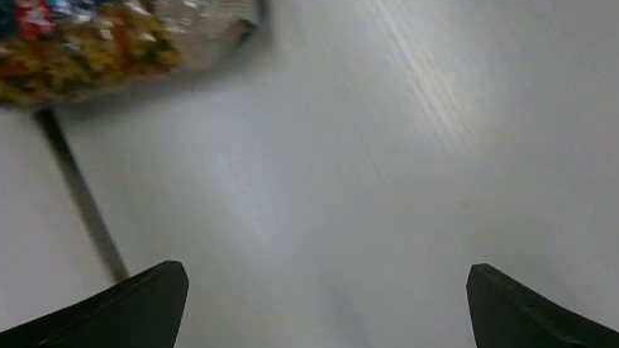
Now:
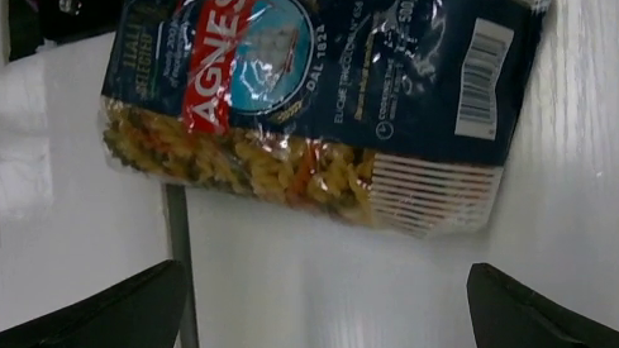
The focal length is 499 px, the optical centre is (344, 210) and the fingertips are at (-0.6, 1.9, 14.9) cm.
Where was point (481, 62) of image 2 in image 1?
out of view
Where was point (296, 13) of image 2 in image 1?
out of view
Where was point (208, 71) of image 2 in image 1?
out of view
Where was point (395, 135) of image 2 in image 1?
out of view
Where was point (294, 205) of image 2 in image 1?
[128, 68]
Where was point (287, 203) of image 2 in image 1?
[123, 69]
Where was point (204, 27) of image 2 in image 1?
out of view
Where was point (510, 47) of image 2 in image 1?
out of view
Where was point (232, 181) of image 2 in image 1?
[78, 72]
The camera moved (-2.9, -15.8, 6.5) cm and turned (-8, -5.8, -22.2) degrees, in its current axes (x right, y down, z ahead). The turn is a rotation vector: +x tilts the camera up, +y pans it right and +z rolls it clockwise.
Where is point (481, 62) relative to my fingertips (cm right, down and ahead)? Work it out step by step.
Match in image 1: out of view, so can't triangulate
Depth by eye ≈ 18.0 cm
Right of the camera = (x - centre x) * depth / focal length = (481 - 344) * 18.0 / 499 = 4.9 cm
Down from the camera = (y - centre y) * depth / focal length = (62 - 210) * 18.0 / 499 = -5.3 cm
From the fingertips = (right, down, depth) - fingertips = (4.9, -5.3, 18.0) - (-0.6, 1.9, 14.9) = (5.5, -7.2, 3.1) cm
Is that point where the fingertips would close? no
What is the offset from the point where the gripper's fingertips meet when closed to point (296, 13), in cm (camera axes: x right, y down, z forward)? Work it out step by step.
Match in image 1: out of view, so can't triangulate
Depth by eye ≈ 19.1 cm
Right of the camera = (x - centre x) * depth / focal length = (296 - 344) * 19.1 / 499 = -1.8 cm
Down from the camera = (y - centre y) * depth / focal length = (13 - 210) * 19.1 / 499 = -7.5 cm
From the fingertips = (right, down, depth) - fingertips = (-1.8, -7.5, 19.1) - (-0.6, 1.9, 14.9) = (-1.2, -9.4, 4.2) cm
Is that point where the fingertips would close? no
